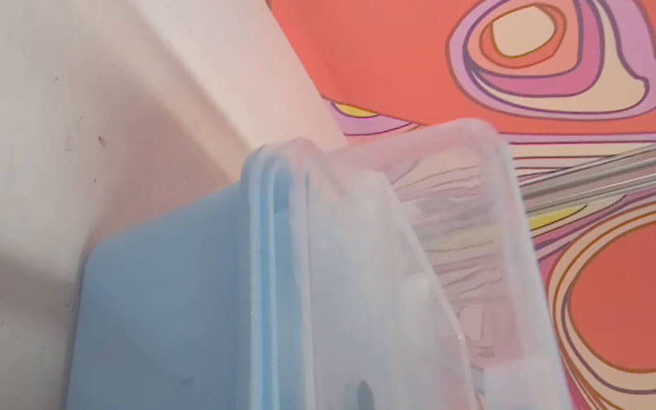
Operator: delta depth the surface at (552, 165) vs the surface at (290, 71)? Answer in cm. Roughly is fine. Say it as you would aloud.
Robot: Thirty-one centimetres.
Operator: Straight-line distance, the surface at (121, 113) to the surface at (148, 137)? Answer in cm. Roughly is fine. Say it as you would aloud.
Robot: Two centimetres.
Operator: What depth would a depth sensor at the camera report for the surface at (138, 115)? Answer in cm. Roughly is fine. Say it as you would aloud.
Robot: Twenty-two centimetres.
Operator: please estimate depth for the surface at (108, 65)
Answer in cm. Roughly is fine. Say it as you would aloud.
Robot: Twenty-one centimetres.
Operator: Which is closer to where the photo was taken from, the surface at (61, 259) or the surface at (121, 113)?
Robot: The surface at (61, 259).
Operator: Tell me the distance between the surface at (290, 71) and the surface at (552, 165). Answer in cm. Roughly is fine. Say it as you would aloud.
Robot: Forty-four centimetres.
Operator: At what distance from the camera does the surface at (148, 137) appear? Answer in cm. Roughly is fine. Say it as you would aloud.
Robot: Twenty-three centimetres.
